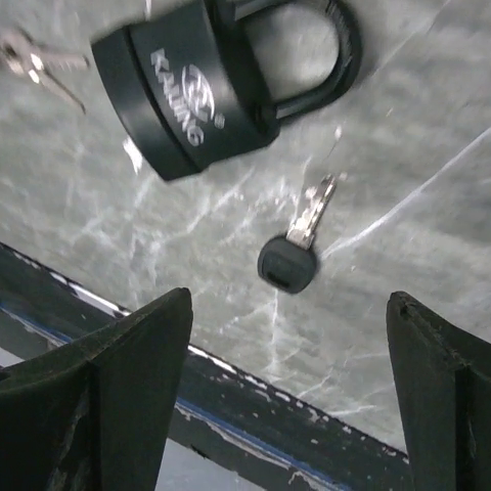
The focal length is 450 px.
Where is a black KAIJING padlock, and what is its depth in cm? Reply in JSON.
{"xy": [201, 115], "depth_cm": 15.2}
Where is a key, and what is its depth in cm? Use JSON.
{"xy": [287, 263], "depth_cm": 20.3}
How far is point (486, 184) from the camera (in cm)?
15.9
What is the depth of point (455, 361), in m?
0.082
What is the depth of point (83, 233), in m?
0.249
